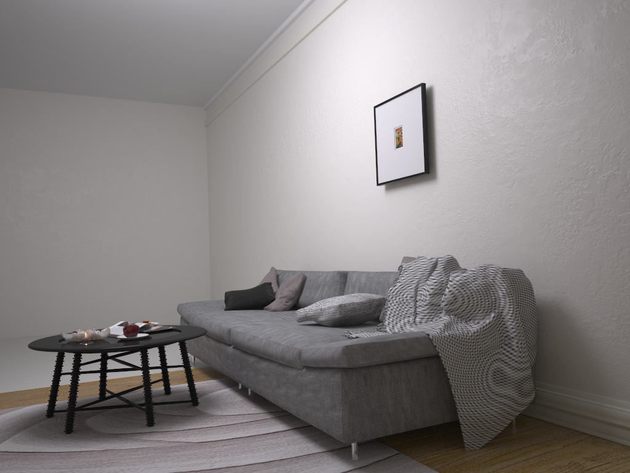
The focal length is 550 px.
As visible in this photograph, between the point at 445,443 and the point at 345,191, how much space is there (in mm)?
2446

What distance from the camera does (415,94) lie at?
3.49 m

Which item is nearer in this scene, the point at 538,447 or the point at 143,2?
the point at 538,447

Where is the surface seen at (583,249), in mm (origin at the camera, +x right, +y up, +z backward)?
(1127, -58, -2490)

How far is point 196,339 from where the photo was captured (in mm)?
4188

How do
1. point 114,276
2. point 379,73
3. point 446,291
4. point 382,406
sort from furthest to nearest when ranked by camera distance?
1. point 114,276
2. point 379,73
3. point 446,291
4. point 382,406

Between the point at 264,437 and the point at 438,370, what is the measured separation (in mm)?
879

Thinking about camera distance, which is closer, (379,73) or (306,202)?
(379,73)

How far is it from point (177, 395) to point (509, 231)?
2.25m

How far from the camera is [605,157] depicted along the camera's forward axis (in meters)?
2.39

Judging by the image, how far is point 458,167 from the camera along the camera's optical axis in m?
3.24

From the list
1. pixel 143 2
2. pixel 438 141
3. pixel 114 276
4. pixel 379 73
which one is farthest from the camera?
pixel 114 276

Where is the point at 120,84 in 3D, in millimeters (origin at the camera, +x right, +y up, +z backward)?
(-2819, 1982, -7094)

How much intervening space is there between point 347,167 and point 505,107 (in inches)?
67.8

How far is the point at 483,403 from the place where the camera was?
235cm

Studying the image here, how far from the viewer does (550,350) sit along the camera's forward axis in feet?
8.73

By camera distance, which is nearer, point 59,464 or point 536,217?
point 59,464

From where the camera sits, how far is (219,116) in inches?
300

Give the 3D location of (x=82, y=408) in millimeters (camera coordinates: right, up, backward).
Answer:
(-1434, -965, -3070)

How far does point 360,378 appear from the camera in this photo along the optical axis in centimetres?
218

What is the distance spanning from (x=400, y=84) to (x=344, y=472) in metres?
2.60

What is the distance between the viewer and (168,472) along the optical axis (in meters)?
2.17

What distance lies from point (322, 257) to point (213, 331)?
4.68 feet
